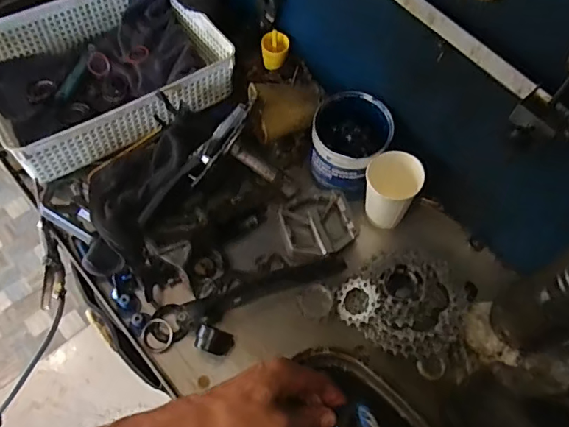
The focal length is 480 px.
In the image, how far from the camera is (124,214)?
58.7cm

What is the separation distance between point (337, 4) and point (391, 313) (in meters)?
0.384

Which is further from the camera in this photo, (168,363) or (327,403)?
(168,363)

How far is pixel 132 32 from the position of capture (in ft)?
2.430

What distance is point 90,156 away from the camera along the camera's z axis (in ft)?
2.144

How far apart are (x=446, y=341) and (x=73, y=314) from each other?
1177 millimetres

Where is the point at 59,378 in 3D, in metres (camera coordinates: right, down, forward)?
(-0.630, 0.460, 1.354)

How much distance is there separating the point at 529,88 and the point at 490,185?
0.701ft

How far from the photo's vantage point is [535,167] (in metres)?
0.588

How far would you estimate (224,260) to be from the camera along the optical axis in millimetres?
613

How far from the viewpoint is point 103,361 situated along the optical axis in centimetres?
140.7

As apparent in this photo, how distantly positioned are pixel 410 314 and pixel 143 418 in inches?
12.53

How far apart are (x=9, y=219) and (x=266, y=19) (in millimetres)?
1235

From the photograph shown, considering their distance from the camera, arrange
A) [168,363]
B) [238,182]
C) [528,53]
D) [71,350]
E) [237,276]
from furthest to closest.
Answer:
[71,350], [238,182], [237,276], [168,363], [528,53]

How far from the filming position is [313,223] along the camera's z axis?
645mm

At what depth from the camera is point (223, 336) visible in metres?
0.567

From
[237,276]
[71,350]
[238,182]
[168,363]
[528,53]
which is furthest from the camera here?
[71,350]

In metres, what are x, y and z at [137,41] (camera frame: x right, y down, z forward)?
(-0.222, -0.259, 0.730)

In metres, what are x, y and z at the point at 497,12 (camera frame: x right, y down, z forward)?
(0.195, -0.184, 0.443)

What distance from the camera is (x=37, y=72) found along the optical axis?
724 millimetres

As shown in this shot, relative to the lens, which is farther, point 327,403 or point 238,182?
point 238,182

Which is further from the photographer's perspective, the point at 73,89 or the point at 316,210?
the point at 73,89

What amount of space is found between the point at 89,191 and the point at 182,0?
1.030ft
